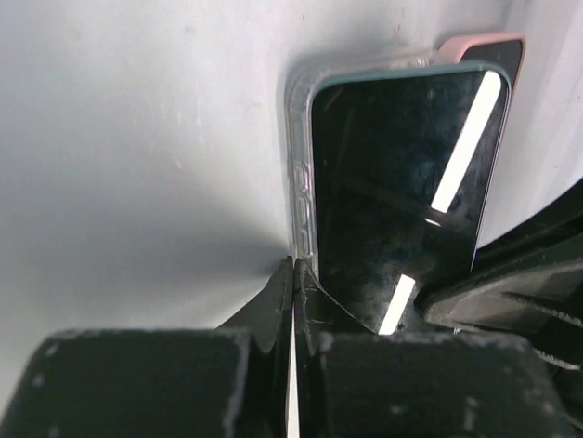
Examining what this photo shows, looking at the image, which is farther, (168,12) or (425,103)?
(425,103)

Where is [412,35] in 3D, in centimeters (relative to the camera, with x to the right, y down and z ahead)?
(5.0, -7.6, 14.9)

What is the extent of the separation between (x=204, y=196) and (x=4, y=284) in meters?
0.054

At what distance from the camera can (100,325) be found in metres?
0.106

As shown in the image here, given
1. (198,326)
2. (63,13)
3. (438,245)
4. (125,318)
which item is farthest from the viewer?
(438,245)

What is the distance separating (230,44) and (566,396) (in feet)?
1.716

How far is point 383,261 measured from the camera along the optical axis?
15.3 cm

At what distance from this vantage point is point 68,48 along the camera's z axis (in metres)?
0.077

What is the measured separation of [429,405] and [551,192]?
481 millimetres

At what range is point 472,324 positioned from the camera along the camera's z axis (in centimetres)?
17.1

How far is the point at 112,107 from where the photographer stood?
0.087 metres

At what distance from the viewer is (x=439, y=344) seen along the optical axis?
3.4 cm

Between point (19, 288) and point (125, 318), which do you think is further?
point (125, 318)

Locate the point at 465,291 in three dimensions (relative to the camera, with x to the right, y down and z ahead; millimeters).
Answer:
(78, 33, 160)

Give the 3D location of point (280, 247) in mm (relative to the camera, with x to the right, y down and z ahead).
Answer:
(-4, 11, 144)

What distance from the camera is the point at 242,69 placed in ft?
0.345

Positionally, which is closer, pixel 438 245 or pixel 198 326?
pixel 198 326

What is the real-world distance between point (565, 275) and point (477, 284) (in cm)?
3.8

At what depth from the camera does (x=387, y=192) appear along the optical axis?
0.453 ft

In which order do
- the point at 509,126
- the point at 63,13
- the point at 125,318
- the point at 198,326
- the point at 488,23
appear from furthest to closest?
the point at 509,126 > the point at 488,23 > the point at 198,326 > the point at 125,318 > the point at 63,13

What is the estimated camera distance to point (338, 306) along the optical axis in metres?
0.094

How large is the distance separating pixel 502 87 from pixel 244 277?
117 millimetres

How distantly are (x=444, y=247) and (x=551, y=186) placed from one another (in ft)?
1.097
